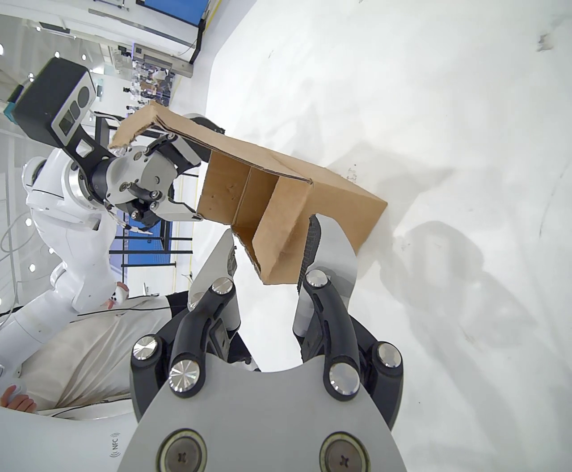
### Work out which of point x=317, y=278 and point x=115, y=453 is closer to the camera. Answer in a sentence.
Of point x=115, y=453 and point x=317, y=278, the one nearer the lens is point x=317, y=278.

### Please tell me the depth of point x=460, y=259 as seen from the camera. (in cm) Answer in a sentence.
In this image, the depth of point x=460, y=259 is roughly 11.4 cm.

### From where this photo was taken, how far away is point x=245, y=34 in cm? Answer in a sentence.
From the viewpoint of this photo, point x=245, y=34 is 39.4 cm away.

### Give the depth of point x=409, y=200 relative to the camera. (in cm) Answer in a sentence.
The camera is separated from point x=409, y=200 by 14.1 cm.

